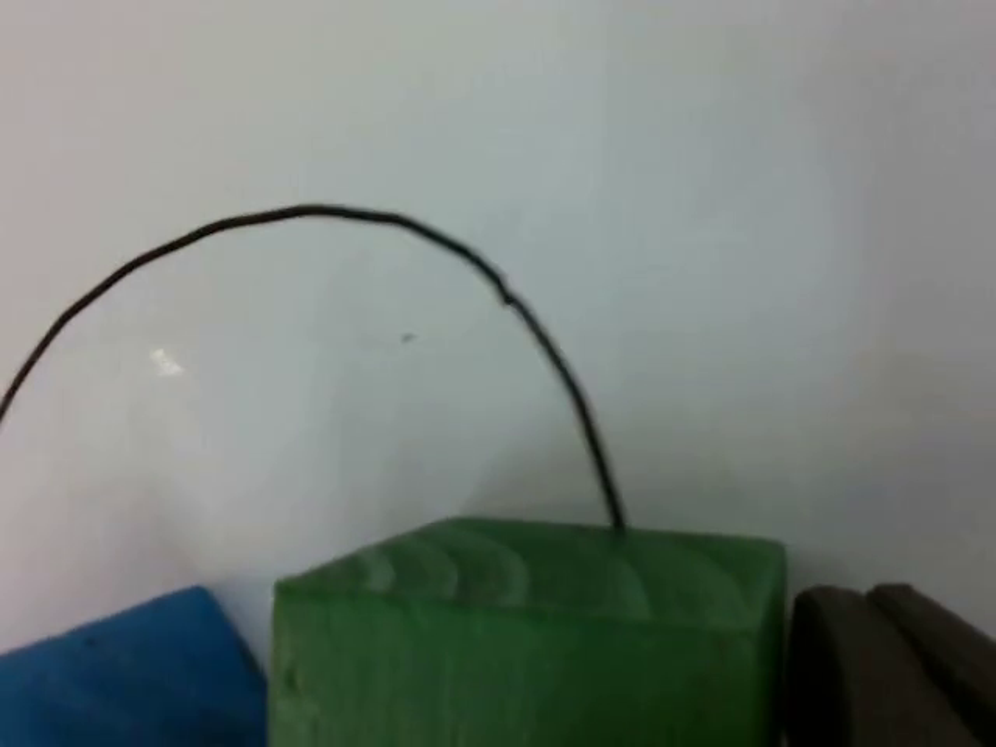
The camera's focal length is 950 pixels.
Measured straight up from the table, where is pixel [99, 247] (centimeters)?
about 0.0 cm
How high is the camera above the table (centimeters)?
about 13.4 cm
